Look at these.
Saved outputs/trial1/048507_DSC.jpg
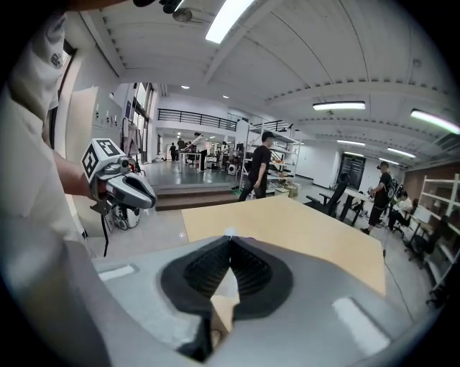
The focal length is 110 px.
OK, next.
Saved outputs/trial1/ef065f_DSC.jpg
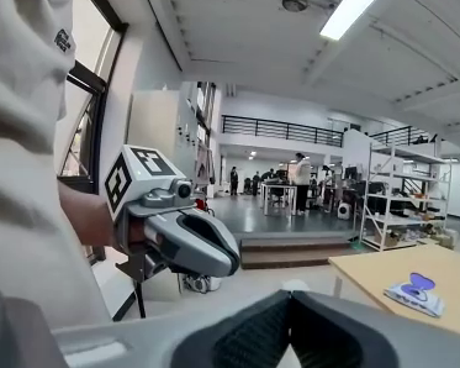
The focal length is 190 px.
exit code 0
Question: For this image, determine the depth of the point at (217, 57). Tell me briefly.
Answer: The point at (217, 57) sits about 2.69m away.

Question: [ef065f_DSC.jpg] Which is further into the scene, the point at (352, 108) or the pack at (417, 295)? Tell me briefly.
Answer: That would be the point at (352, 108).

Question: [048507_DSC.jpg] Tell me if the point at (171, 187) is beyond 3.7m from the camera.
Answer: No.

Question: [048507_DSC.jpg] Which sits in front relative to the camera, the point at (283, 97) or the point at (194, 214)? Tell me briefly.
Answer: The point at (194, 214) is in front.

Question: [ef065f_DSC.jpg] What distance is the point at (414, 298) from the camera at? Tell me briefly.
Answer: 0.36m, roughly.

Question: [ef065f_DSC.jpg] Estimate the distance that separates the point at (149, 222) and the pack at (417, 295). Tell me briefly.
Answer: My estimate is 0.83m.

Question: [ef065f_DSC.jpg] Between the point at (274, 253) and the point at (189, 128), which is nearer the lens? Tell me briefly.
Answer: The point at (189, 128) is in front.

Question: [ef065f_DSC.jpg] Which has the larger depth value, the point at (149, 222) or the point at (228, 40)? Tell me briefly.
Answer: The more distant is the point at (228, 40).

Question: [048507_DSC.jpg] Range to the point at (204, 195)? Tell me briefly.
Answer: Its depth is about 2.59m.

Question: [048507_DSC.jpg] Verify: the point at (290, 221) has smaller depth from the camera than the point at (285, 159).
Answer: Yes.

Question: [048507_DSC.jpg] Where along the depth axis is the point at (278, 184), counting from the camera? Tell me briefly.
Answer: About 3.83m from the camera.

